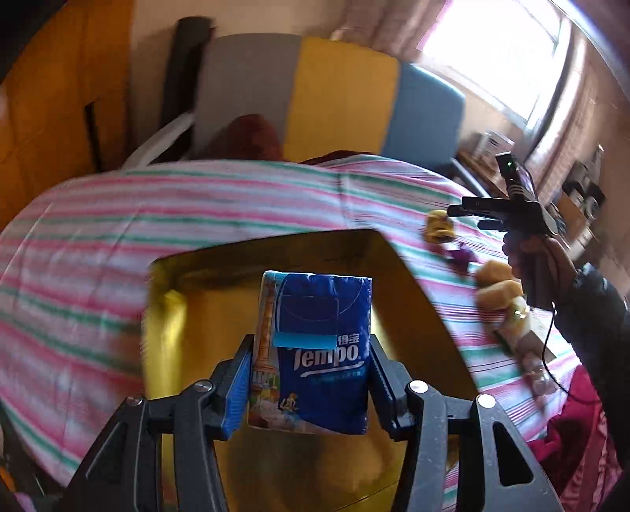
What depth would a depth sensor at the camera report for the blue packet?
I'd say 9.6 cm.
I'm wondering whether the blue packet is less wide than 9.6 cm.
yep
